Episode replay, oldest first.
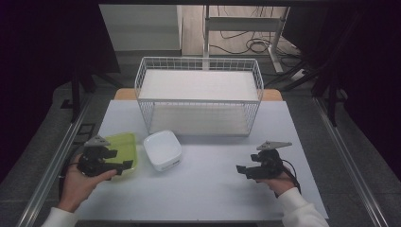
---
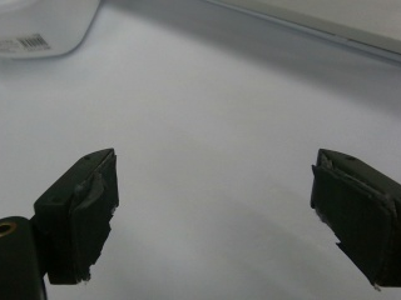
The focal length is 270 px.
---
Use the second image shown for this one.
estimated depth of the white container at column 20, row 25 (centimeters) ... 21.9
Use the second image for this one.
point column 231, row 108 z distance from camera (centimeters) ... 19.6
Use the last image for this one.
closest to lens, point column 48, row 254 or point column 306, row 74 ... point column 48, row 254
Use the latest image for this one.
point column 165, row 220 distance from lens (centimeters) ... 16.8
